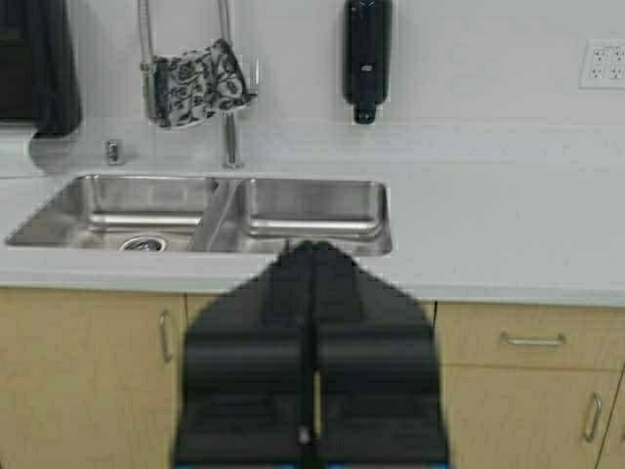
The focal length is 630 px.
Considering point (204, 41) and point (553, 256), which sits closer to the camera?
point (553, 256)

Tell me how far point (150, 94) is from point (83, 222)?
405 mm

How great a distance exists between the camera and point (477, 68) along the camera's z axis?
1.478 metres

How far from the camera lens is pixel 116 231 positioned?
1.508 m

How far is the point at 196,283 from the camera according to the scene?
105.8 centimetres

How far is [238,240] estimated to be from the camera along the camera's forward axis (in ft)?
4.681

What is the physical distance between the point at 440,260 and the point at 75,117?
91.0 centimetres

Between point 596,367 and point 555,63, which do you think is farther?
point 555,63

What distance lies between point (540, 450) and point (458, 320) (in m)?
0.347

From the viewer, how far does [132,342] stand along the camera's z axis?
1.144m

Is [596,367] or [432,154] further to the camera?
[432,154]

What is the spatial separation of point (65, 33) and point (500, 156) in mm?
1050

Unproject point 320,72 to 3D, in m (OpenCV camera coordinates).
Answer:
(-0.043, -0.346, 1.490)

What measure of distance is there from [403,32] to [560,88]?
39.6 centimetres

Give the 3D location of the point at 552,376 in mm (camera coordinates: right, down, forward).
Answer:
(384, 284, 1135)

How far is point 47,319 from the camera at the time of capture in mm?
1129

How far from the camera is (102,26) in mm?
1458

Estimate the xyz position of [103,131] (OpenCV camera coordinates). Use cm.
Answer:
(-58.1, -21.7, 155.6)

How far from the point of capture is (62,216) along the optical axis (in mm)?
1398

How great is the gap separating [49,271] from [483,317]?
29.31 inches

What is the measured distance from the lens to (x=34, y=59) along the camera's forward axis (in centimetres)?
132.5
